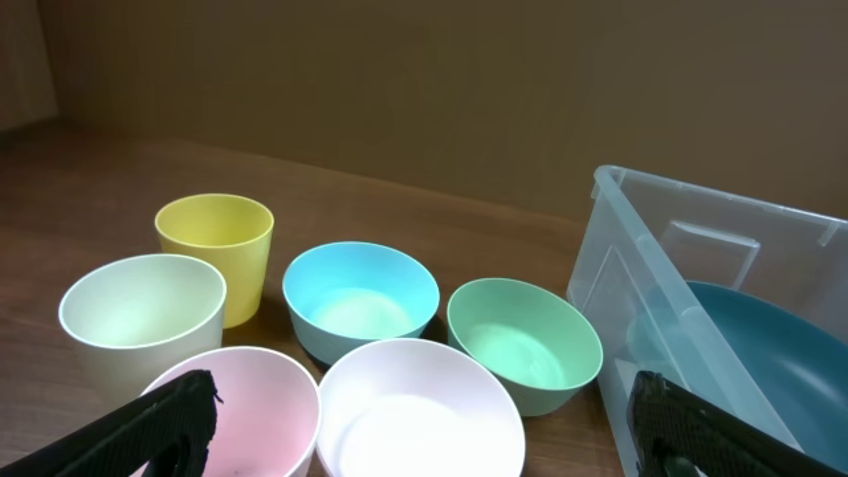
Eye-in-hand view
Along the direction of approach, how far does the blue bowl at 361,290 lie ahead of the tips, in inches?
about 10.1 inches

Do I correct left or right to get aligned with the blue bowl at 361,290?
left

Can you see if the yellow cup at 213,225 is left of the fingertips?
yes

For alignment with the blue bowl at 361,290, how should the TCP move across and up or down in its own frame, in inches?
2.3 inches to the left, 5.5 inches down

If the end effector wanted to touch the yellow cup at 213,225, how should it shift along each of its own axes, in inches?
6.5 inches to the left, 2.6 inches down, 9.2 inches forward

